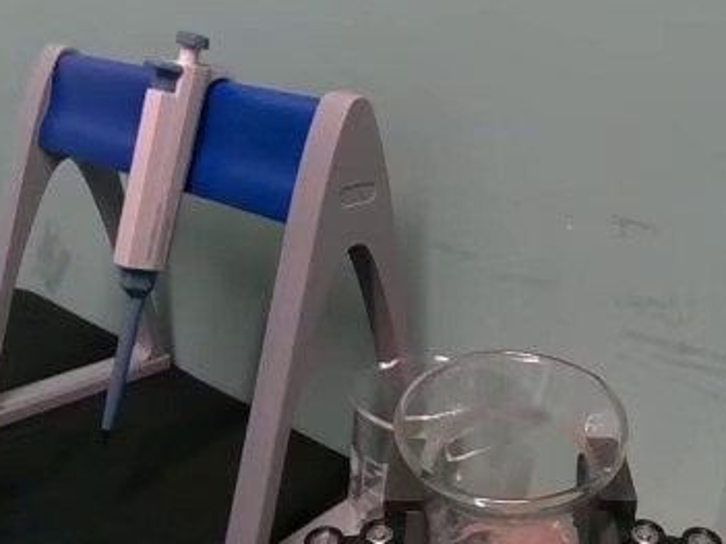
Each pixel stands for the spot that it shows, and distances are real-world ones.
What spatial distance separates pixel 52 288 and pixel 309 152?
0.54 meters

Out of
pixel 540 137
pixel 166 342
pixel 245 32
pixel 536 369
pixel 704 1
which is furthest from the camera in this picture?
pixel 166 342

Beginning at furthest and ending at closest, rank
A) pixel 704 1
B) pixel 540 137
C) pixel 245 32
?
pixel 245 32, pixel 540 137, pixel 704 1

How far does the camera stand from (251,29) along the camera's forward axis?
0.59 metres

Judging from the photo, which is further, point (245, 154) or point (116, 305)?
point (116, 305)

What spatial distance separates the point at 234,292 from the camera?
2.204 feet

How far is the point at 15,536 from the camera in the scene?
1.696 feet

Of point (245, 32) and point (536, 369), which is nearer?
point (536, 369)

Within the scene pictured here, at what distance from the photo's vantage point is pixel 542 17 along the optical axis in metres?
0.42

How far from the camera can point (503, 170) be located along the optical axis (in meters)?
0.47

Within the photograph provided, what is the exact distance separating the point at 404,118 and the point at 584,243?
0.470ft

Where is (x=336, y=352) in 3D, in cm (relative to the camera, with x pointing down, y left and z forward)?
(5.7, 1.8, 59.9)

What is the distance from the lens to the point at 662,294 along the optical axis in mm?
413

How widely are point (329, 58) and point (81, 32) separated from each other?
1.026 ft

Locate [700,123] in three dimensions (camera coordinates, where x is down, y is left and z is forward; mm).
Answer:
(-73, -165, 378)

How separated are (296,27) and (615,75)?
0.795 feet

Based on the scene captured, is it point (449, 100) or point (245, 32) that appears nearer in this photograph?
point (449, 100)

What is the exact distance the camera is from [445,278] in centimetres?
51.4

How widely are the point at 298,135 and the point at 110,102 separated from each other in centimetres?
17.1

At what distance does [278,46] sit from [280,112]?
0.480 ft

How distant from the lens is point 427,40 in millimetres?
483

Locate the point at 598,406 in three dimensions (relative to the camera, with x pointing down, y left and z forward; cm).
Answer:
(2.7, -4.7, 15.9)

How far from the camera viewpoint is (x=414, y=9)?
484mm
